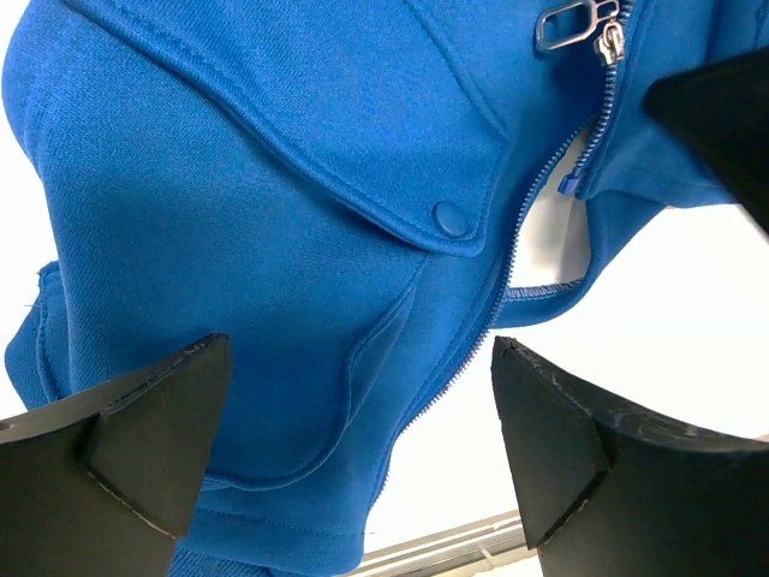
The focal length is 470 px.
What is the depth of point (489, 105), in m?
0.19
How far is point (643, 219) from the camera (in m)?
0.26
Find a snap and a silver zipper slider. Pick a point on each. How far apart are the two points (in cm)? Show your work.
Snap: pixel (452, 218), depth ≈ 18.1 cm
Silver zipper slider: pixel (612, 43), depth ≈ 18.6 cm
Offset across the image ≈ 9.6 cm
Depth offset = 18.6 − 18.1 = 0.5 cm
Total distance = √(offset across the image² + depth offset²) = √(9.6² + 0.5²) = 9.6 cm
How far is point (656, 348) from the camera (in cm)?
30.9
